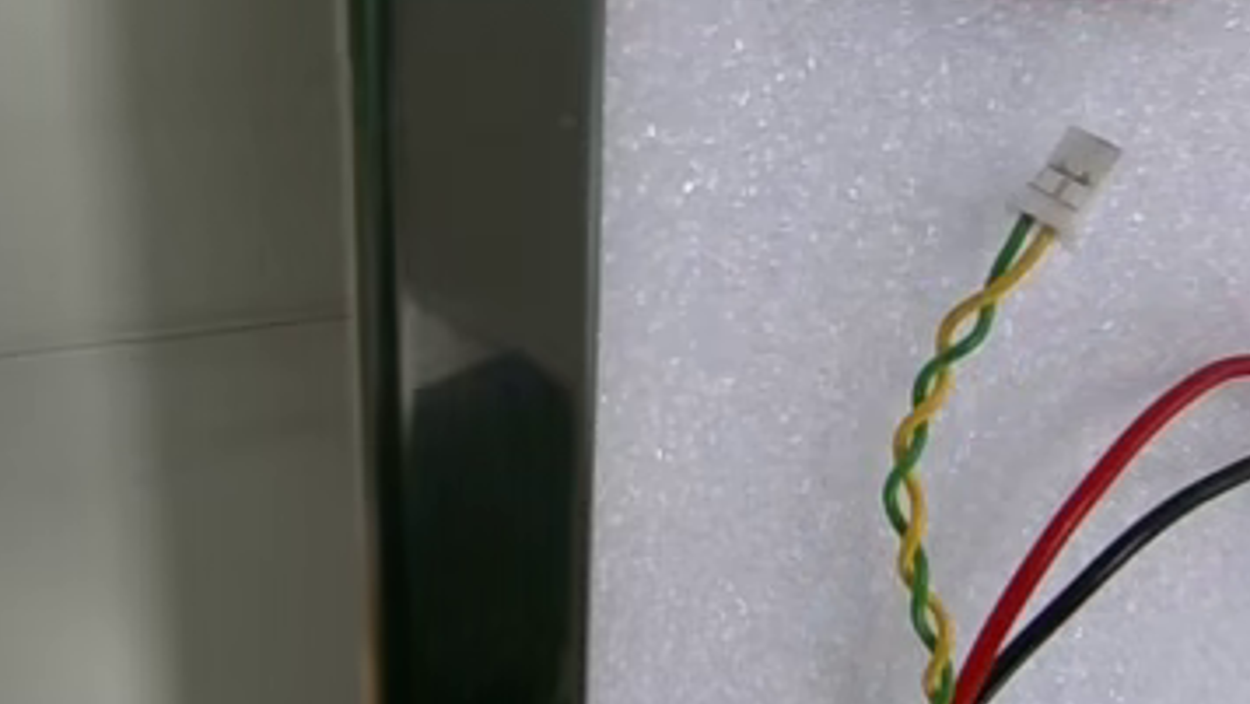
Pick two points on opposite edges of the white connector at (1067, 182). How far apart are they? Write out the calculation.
Real size ≈ 1.0 cm
Endpoints: (1041, 223), (1096, 138)
Apparent size = sqrt((1096 - 1041)^2 + (223 - 138)^2) = 101 px
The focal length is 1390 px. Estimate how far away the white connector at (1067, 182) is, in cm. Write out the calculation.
Depth = focal length * real size / apparent size = 1390 * 1.0 / 101 = 13.8 cm
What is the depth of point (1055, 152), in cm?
14.2
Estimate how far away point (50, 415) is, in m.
0.112
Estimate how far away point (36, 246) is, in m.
0.107
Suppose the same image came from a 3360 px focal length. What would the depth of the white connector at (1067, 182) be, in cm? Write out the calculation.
Depth = focal length * real size / apparent size = 3360 * 1.0 / 101 = 33.3 cm
